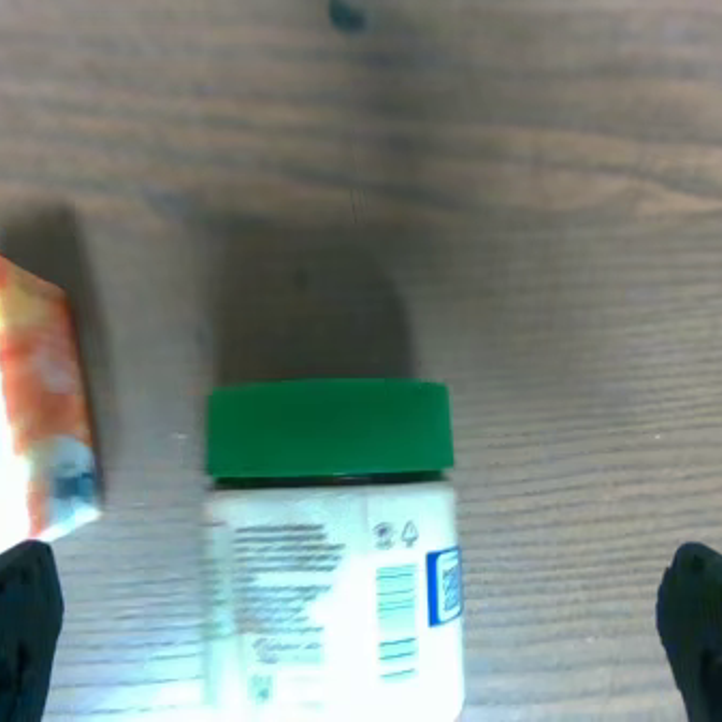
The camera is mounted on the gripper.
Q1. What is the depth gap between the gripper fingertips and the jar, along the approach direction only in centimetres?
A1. 4.6 centimeters.

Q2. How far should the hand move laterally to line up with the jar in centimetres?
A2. 0.4 centimeters left.

